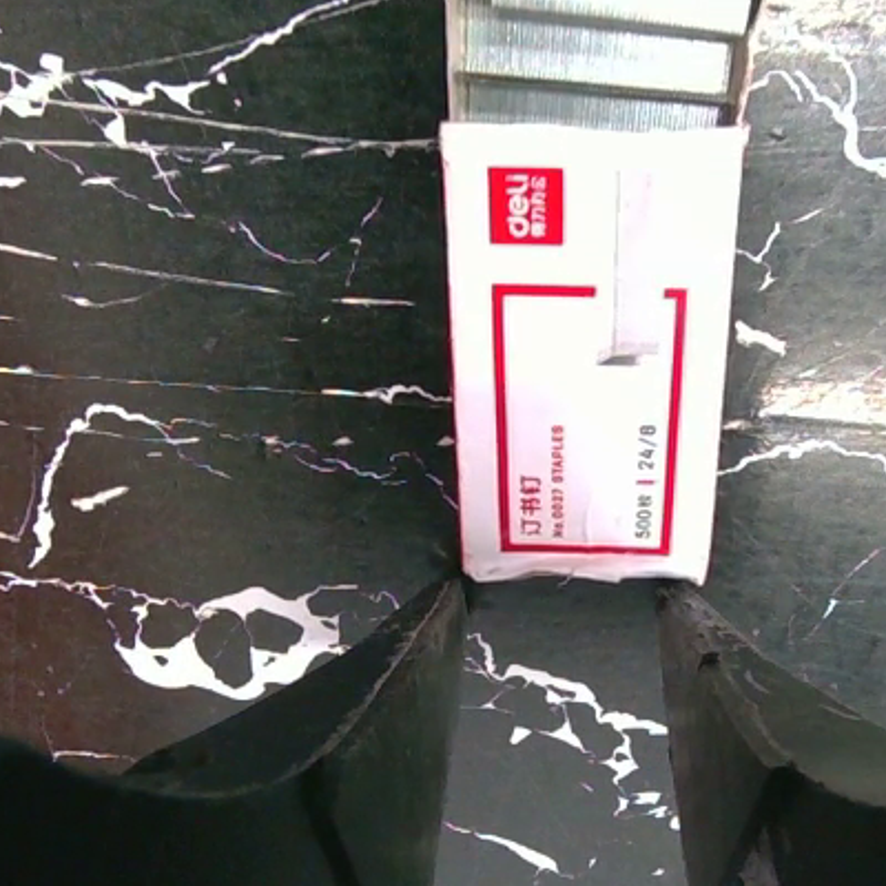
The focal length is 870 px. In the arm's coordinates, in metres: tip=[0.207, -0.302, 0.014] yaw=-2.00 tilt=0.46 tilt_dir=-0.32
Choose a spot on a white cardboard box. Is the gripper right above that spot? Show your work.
White cardboard box: pixel (590, 233)
Spot straight below the gripper: (560, 596)
Gap right in the image ~ 0.004 m
Gap up in the image ~ 0.063 m
Image right, in the arm's axes = (cos(yaw), sin(yaw)) = (cos(-2.00), sin(-2.00)) = (-0.416, -0.909)
Image up, in the arm's axes = (-sin(yaw), cos(yaw)) = (0.909, -0.416)
Move = gap right * image right + gap up * image up = 0.004 * (-0.416, -0.909) + 0.063 * (0.909, -0.416) = (0.056, -0.030) m
New position = tip + move = (0.207, -0.302) + (0.056, -0.030) = (0.263, -0.332) m
Length of the move = sqrt(0.056**2 + (-0.030)**2) = 0.064 m
Lined up (within 0.02 m)? 0.064 >= 0.02, so no
